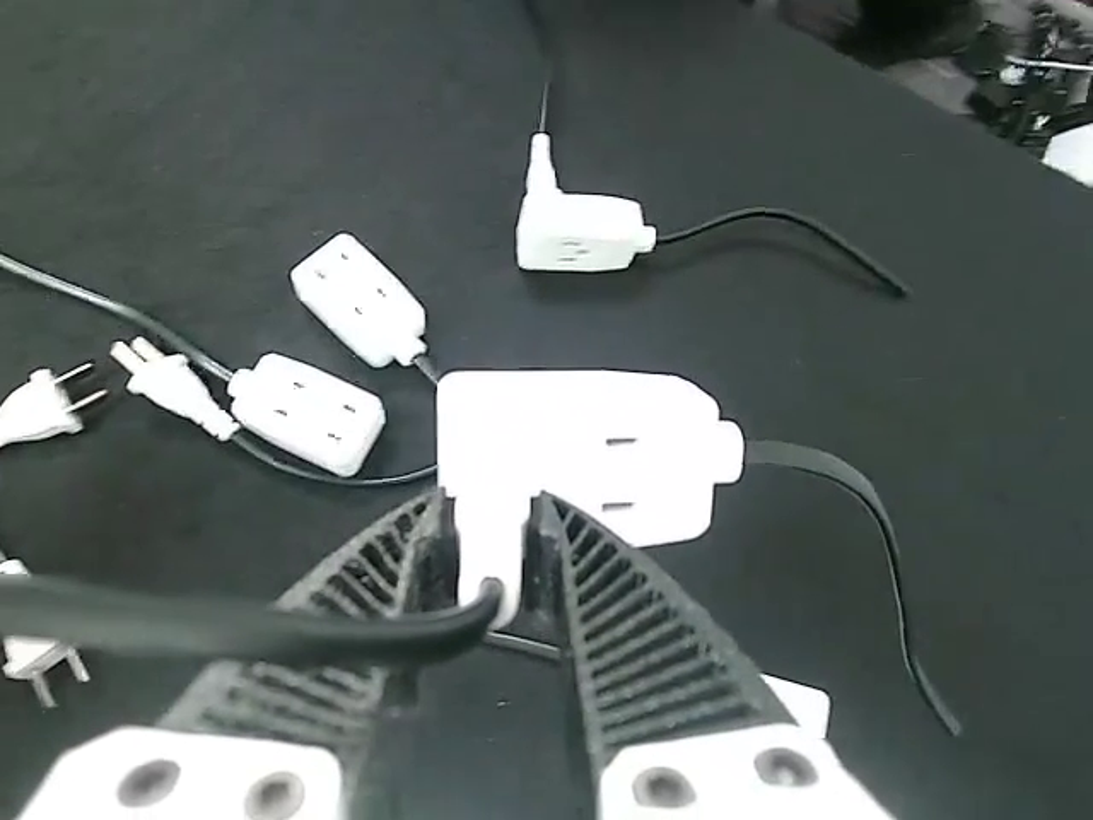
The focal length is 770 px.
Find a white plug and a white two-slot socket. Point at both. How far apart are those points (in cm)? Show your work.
White plug: pixel (567, 231), depth ≈ 31.2 cm
White two-slot socket: pixel (301, 409), depth ≈ 27.8 cm
Offset in the image plane ≈ 12.0 cm
Depth offset = 31.2 - 27.8 = 3.4 cm
Straight-line distance = √(offset in the image plane² + depth offset²) = √(12.0² + 3.4²) = 12.5 cm
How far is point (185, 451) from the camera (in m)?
0.288
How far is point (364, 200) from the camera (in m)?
0.329
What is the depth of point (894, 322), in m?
0.336
